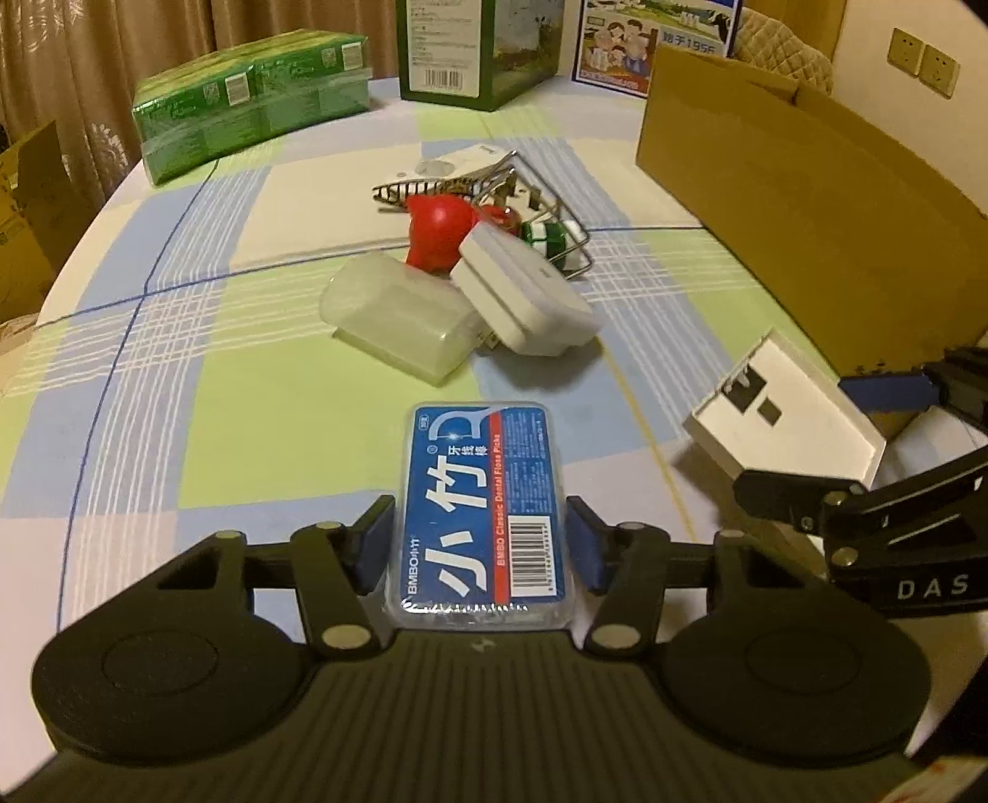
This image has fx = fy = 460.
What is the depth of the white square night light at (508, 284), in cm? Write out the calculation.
Physical span ≈ 6.9 cm
Endpoints: (464, 238), (570, 348)
Span in pixels = √((570 − 464)² + (348 − 238)²) = 153 px
Depth = focal length × physical span / span in pixels = 460 × 6.9 / 153 = 20.7 cm
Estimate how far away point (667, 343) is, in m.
0.24
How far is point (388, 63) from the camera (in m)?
1.12
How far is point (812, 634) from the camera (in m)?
0.05
